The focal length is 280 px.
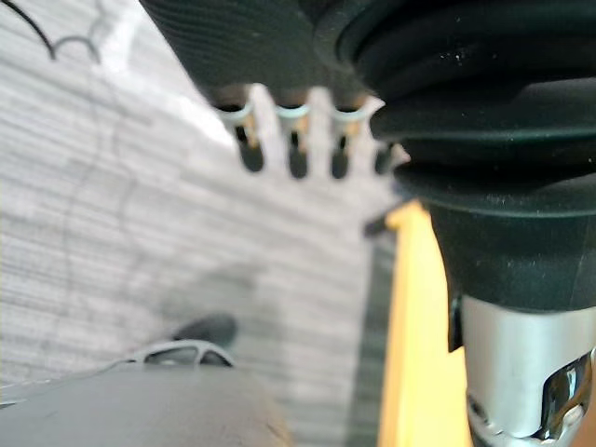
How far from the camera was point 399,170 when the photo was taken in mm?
80

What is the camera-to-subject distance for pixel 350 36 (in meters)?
0.065

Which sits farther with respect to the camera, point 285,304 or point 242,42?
point 285,304

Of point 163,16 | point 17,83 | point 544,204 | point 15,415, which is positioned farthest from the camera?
point 17,83

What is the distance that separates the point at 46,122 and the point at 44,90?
6.2 centimetres

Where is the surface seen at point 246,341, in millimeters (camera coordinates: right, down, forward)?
(-111, 202, 514)

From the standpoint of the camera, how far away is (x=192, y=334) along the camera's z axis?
48.1 cm

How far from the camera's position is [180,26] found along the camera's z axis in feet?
0.247

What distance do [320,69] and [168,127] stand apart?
0.575 metres

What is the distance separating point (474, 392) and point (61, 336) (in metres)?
0.535

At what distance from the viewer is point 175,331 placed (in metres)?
0.472

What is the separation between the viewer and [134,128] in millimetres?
535

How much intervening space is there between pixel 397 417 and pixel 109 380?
0.429 m

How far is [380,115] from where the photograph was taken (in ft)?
0.232

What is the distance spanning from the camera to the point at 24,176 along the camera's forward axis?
0.443 metres

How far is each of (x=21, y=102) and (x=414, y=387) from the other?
31.24 inches

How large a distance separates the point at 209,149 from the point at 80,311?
0.364 metres

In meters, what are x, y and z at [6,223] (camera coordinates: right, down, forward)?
(-0.452, -0.012, 0.418)

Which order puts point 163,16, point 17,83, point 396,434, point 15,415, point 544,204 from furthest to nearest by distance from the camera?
1. point 17,83
2. point 396,434
3. point 15,415
4. point 163,16
5. point 544,204

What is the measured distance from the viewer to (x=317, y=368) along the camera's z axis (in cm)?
55.8

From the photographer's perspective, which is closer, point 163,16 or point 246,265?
point 163,16

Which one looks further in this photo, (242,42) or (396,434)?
(396,434)

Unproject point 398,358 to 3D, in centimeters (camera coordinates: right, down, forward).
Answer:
(15.3, 21.3, 47.2)
